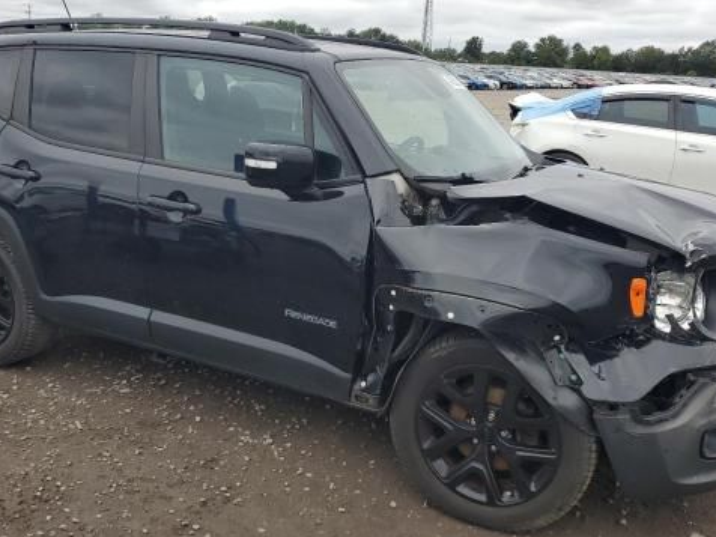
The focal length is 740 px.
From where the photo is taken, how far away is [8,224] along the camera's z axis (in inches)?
154

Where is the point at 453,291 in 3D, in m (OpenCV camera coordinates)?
(0.36, 0.09, 2.82)

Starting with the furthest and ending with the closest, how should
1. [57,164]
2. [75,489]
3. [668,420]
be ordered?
1. [57,164]
2. [75,489]
3. [668,420]

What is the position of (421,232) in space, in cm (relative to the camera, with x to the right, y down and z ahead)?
(25, -14, 292)

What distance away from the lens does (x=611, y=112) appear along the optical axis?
28.9 feet

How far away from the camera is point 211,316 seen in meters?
3.43

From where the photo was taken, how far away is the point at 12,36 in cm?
409

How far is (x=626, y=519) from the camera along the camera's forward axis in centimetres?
309

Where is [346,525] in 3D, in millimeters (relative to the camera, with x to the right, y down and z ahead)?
(-46, 1044, 2996)

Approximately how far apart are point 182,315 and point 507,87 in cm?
6448

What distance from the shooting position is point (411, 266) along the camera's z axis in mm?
2900

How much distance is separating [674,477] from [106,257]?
2.70 meters

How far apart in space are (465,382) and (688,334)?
83 centimetres

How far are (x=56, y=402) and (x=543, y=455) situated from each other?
8.37 feet

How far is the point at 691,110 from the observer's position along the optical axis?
8411 millimetres

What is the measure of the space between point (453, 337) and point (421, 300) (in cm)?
20

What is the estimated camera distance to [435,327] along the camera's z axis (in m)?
2.99

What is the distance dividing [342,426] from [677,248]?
185 centimetres

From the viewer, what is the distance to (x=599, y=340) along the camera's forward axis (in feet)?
8.67

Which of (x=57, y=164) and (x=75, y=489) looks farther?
(x=57, y=164)

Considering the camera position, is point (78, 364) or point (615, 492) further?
point (78, 364)

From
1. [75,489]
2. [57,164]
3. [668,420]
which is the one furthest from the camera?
[57,164]
